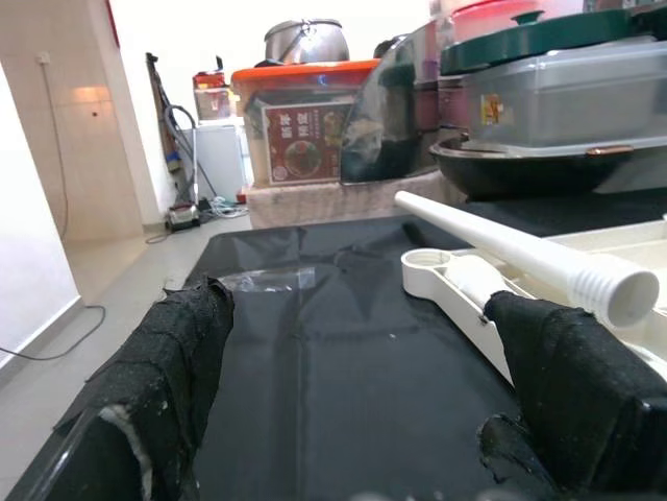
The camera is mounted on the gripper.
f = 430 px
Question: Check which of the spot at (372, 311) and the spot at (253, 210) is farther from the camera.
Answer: I think the spot at (253, 210).

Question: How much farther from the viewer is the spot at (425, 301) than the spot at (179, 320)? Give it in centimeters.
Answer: The gap is 36.9 centimetres.

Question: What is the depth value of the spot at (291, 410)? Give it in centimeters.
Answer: The depth is 30.7 centimetres.

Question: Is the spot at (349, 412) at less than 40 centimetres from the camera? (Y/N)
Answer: Y

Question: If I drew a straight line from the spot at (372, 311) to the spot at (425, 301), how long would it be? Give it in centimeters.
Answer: Straight line: 5.9 centimetres.

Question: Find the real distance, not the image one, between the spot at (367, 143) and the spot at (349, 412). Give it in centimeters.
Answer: Looks like 82.3 centimetres.

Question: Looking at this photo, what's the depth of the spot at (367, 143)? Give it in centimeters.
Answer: The depth is 103.1 centimetres.

